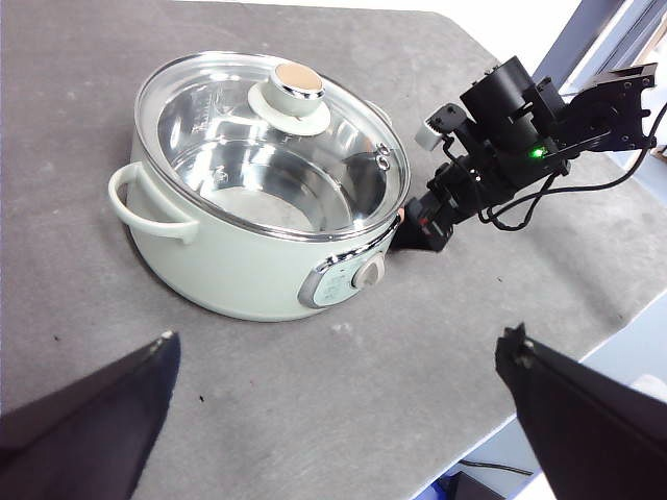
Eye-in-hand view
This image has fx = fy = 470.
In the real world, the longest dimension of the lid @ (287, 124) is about 23.7 cm.
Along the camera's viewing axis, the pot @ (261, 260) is 35.8 cm out.
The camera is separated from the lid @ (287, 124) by 37.2 cm.
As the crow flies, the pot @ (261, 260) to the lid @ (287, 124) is 11.0 cm.
